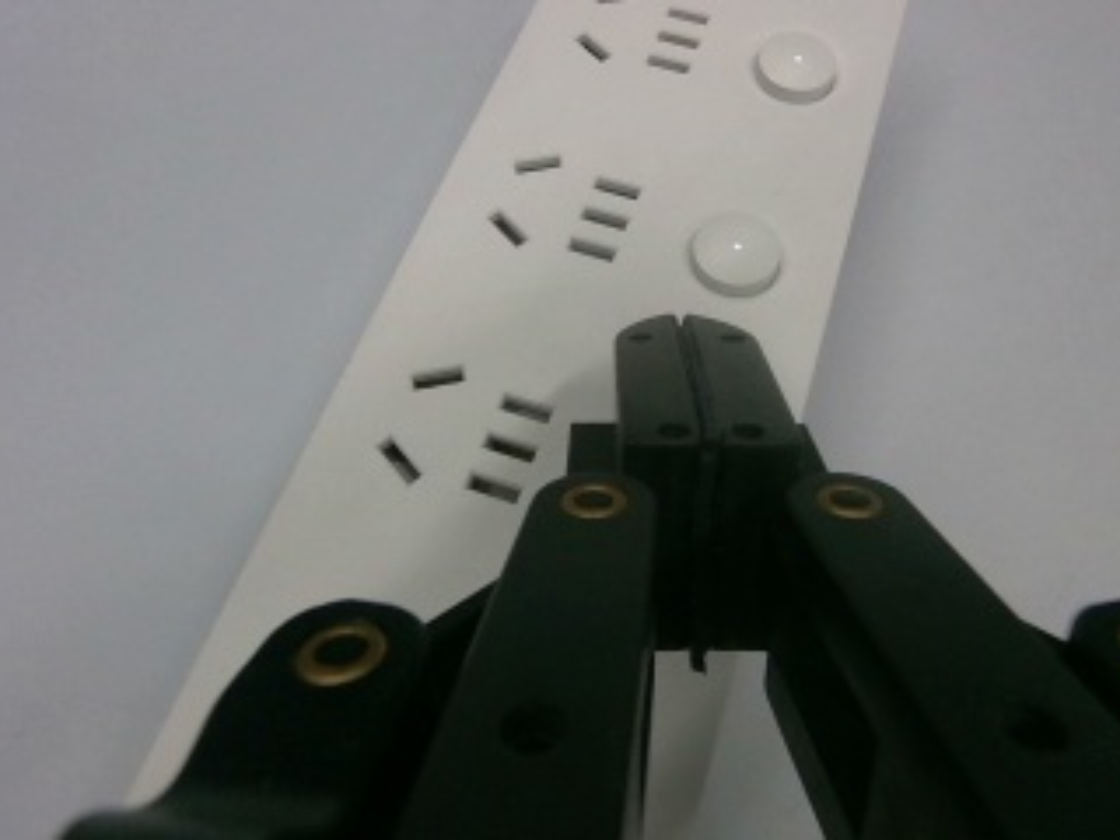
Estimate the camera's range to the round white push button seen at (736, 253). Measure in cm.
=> Relative to the camera, the round white push button seen at (736, 253) sits at a depth of 12.4 cm.
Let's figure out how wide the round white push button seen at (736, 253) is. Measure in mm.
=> Width-wise, the round white push button seen at (736, 253) comes in at 15 mm.
